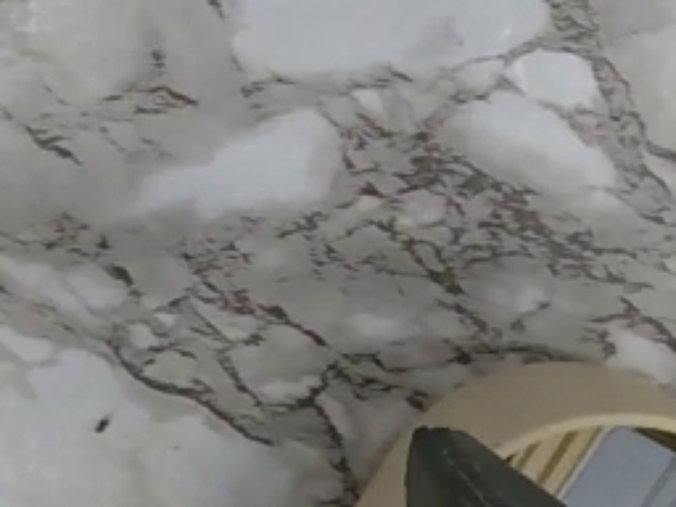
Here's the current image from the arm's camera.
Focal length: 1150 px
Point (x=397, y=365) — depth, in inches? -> 9.1 inches.
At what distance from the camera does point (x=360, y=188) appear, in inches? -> 8.8 inches.
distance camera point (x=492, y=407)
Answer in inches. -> 8.8 inches.
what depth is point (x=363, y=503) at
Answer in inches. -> 9.1 inches.
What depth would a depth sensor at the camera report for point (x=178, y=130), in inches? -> 8.5 inches.
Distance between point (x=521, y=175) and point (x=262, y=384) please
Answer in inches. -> 2.6 inches.
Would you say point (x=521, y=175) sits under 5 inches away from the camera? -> No.
